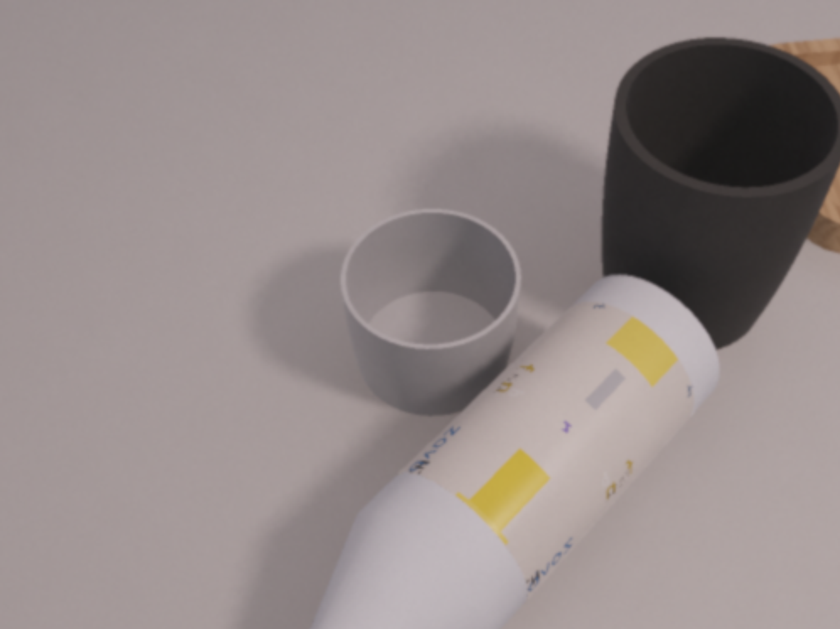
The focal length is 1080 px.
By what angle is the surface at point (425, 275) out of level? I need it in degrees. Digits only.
85
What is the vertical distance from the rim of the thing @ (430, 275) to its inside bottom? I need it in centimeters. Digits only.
4.3
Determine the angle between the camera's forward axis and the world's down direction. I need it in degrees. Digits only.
37
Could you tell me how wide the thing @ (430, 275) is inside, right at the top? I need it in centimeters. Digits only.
5.8
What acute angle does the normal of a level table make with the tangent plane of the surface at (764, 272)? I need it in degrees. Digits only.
4
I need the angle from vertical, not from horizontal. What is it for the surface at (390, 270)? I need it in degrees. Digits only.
3
